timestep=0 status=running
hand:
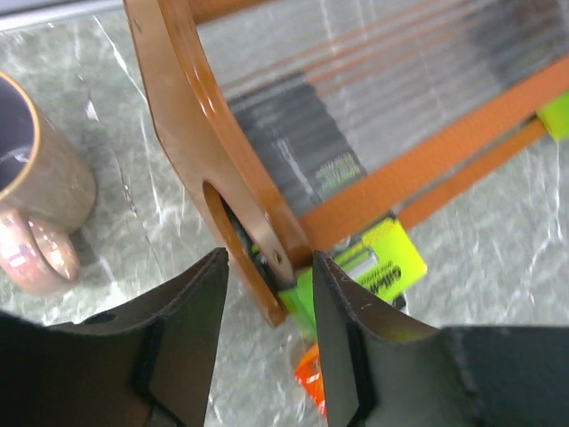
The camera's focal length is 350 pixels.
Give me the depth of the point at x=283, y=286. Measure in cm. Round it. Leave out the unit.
25

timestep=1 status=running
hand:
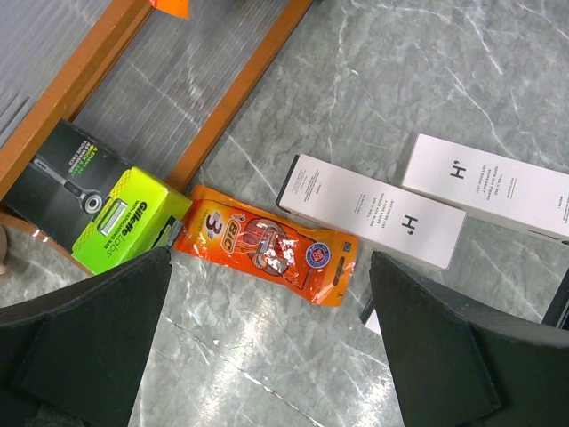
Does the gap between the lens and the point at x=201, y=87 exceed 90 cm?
No

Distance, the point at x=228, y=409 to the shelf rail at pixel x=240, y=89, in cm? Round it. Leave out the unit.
33

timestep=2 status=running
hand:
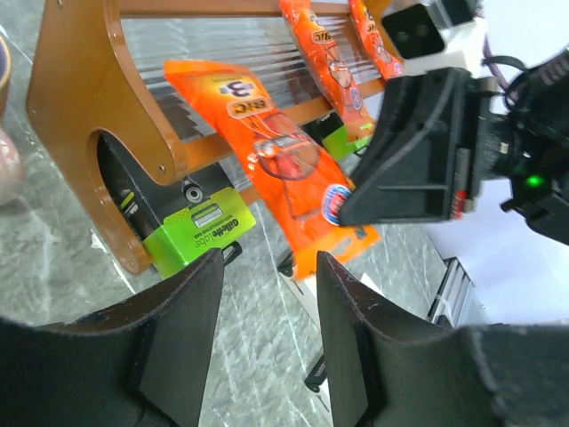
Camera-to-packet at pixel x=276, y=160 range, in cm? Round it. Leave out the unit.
21

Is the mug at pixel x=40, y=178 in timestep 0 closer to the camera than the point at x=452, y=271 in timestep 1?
Yes

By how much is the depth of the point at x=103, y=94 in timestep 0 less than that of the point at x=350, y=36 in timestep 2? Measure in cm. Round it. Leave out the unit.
19

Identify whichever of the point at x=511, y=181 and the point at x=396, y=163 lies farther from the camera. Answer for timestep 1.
point at x=396, y=163

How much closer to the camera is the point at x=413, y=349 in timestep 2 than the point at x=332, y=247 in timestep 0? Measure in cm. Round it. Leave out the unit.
12

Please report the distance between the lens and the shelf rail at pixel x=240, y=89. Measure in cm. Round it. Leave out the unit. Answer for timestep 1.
38

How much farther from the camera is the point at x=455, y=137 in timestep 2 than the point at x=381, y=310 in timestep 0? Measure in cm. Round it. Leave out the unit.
14

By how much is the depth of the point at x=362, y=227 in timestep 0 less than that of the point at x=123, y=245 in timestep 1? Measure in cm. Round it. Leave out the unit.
14

